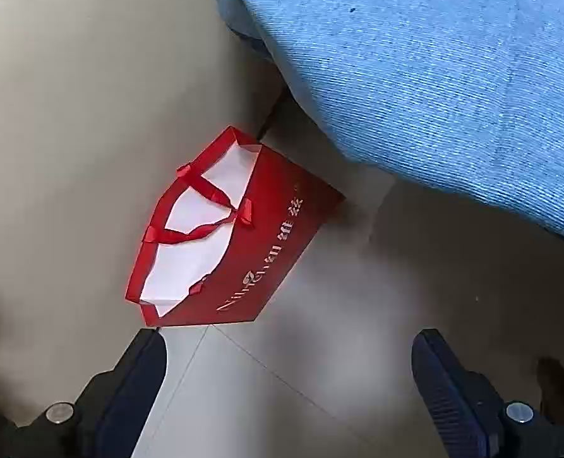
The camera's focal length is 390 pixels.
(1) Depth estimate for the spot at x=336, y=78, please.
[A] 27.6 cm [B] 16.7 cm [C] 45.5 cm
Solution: [B] 16.7 cm
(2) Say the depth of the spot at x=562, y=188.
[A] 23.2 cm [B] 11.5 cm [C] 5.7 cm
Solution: [B] 11.5 cm
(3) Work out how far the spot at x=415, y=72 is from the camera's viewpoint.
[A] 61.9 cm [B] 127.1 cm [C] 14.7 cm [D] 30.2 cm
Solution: [C] 14.7 cm
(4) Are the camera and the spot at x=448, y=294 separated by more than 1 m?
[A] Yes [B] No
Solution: [B] No
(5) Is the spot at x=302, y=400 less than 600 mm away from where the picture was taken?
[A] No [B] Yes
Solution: [A] No
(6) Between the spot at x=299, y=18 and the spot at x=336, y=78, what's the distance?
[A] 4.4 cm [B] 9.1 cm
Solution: [A] 4.4 cm
